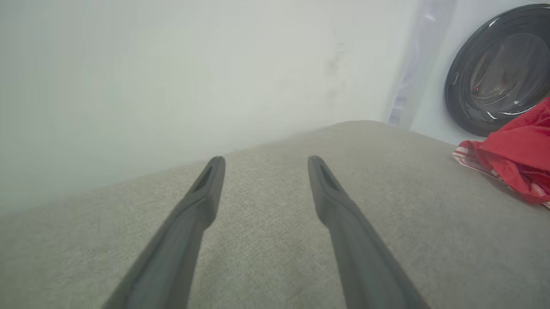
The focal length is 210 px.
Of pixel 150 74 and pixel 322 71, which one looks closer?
pixel 150 74

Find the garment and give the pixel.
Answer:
(517, 159)

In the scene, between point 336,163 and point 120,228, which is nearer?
point 120,228

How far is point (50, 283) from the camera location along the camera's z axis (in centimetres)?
12.7

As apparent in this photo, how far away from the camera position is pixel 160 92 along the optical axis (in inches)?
14.38

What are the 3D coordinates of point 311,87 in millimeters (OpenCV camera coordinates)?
(108, -163, 593)

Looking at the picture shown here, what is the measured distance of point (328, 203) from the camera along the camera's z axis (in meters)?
0.078

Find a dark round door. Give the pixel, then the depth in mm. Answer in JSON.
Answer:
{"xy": [498, 72], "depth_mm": 711}

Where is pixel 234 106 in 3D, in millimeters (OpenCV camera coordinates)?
(-85, -86, 467)

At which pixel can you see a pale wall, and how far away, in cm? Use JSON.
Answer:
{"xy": [172, 77], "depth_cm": 36.9}

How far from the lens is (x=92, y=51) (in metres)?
0.292

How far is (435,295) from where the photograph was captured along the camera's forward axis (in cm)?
13.6

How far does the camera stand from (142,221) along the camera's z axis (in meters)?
0.183

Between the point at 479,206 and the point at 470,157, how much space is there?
4.62 inches

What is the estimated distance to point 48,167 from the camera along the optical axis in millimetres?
304

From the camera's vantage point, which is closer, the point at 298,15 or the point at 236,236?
the point at 236,236

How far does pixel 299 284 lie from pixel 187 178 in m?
0.174

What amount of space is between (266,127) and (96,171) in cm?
35.4

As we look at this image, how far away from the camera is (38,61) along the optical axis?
10.22 inches

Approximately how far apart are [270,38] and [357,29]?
12.78 inches
